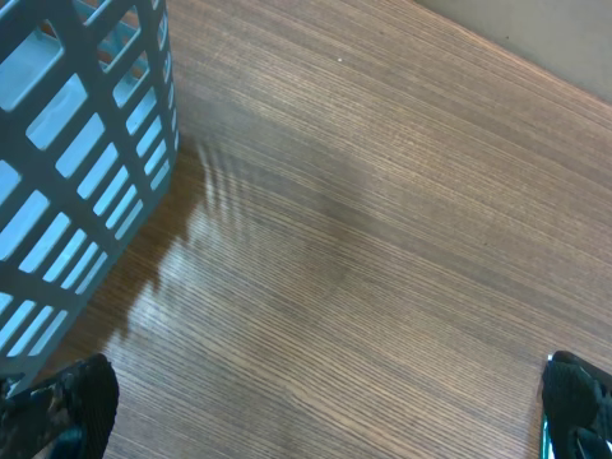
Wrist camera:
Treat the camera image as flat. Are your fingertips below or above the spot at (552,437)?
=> Above.
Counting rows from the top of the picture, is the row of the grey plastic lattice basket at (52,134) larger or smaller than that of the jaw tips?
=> Smaller.
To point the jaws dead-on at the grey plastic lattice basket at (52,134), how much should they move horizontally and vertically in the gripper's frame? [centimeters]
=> 10 centimeters left / 4 centimeters up.
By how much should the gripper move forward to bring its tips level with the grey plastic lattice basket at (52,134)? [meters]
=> Roughly 0.08 meters.
